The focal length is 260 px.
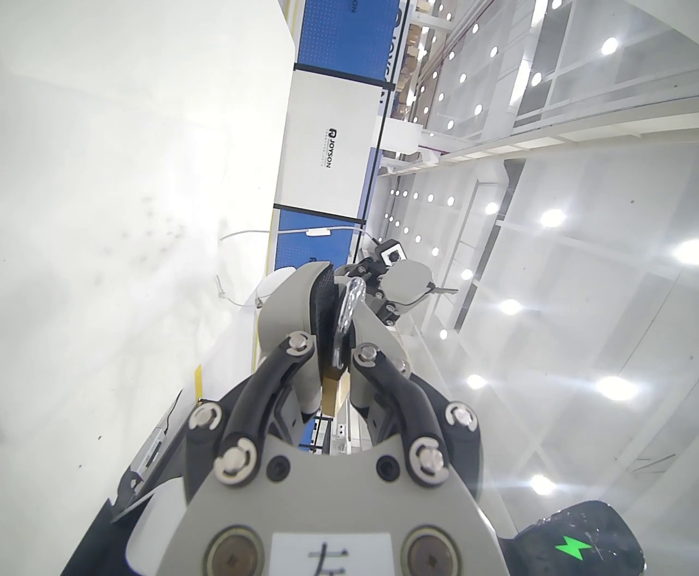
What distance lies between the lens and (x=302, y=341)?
3.69 inches

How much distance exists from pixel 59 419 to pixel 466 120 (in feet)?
21.066

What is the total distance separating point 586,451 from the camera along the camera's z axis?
3160 mm

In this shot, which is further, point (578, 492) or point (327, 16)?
point (578, 492)

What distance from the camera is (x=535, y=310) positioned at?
396.1 centimetres

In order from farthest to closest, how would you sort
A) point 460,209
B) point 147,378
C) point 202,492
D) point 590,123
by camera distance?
point 460,209, point 590,123, point 147,378, point 202,492

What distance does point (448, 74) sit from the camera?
5392mm

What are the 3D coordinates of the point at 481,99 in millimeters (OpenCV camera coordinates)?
(2596, -3477, 4583)

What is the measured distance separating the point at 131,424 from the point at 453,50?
7743 mm

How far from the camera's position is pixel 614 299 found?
3.117 meters

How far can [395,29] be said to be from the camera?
6.695 feet

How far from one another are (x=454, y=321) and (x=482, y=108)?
403.1 centimetres

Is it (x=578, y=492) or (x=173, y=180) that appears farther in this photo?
(x=578, y=492)

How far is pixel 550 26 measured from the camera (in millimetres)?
3472

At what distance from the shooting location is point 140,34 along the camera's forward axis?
0.560ft

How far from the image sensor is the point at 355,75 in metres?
2.194

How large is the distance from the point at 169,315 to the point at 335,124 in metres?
2.553

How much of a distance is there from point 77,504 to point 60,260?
0.756 feet

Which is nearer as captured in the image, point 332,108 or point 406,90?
point 332,108

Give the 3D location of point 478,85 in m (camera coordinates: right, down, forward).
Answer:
(2.595, -3.825, 4.663)

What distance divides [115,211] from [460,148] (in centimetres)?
592.1

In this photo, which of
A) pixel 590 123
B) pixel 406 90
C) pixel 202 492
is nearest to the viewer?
pixel 202 492

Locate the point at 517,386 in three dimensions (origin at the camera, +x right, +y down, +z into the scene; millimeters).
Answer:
(2952, 1621, 4204)
